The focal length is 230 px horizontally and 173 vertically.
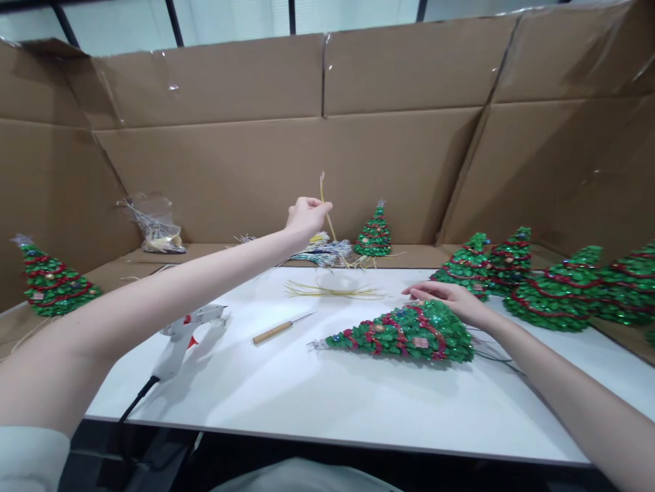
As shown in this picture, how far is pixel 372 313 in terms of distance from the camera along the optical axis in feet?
1.377

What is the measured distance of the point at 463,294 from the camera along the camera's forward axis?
371mm

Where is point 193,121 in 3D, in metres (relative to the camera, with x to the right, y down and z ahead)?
(-0.334, -0.412, 0.539)

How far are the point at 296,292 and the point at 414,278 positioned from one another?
276 mm

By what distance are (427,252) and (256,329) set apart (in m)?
0.532

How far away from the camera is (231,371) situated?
28.5 centimetres

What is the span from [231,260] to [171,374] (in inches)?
8.87

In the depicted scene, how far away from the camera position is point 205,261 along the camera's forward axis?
0.677ft

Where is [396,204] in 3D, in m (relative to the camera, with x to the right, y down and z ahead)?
(0.184, -0.151, 0.678)

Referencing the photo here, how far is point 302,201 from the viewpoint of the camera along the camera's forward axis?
1.157 ft

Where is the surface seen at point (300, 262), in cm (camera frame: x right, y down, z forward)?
(-7.4, 5.7, 59.4)

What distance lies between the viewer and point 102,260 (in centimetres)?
57.6

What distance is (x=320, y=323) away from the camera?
0.386 meters

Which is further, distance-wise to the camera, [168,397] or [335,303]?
[335,303]

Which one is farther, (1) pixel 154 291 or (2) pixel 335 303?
(2) pixel 335 303

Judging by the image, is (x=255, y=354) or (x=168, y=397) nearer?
(x=168, y=397)

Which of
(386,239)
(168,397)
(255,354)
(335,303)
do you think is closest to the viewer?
(168,397)

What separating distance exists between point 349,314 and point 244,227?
0.476 meters

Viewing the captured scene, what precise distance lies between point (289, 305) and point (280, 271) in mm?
153

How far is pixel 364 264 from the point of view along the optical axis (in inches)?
23.23

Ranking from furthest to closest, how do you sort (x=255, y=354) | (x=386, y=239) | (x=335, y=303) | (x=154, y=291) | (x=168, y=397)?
(x=386, y=239)
(x=335, y=303)
(x=255, y=354)
(x=168, y=397)
(x=154, y=291)

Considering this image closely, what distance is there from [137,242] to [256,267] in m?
0.685

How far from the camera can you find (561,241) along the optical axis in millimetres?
740
